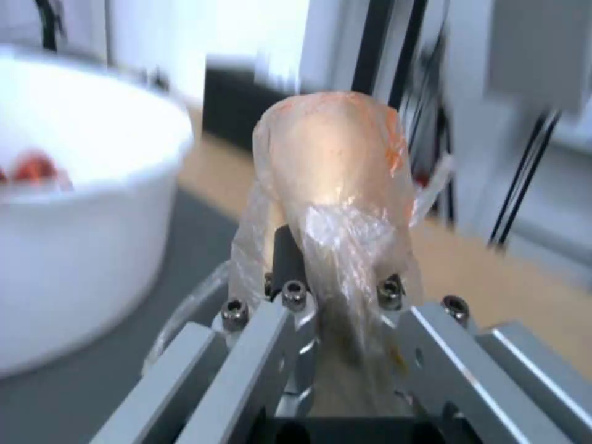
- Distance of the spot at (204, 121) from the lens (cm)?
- 53.1cm
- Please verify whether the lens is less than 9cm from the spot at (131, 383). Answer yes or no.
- No
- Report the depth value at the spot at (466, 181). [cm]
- 246.3cm
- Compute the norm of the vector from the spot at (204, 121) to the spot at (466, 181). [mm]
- 2487mm
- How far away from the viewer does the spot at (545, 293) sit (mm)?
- 387mm
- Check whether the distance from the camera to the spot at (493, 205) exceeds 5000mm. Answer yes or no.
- No
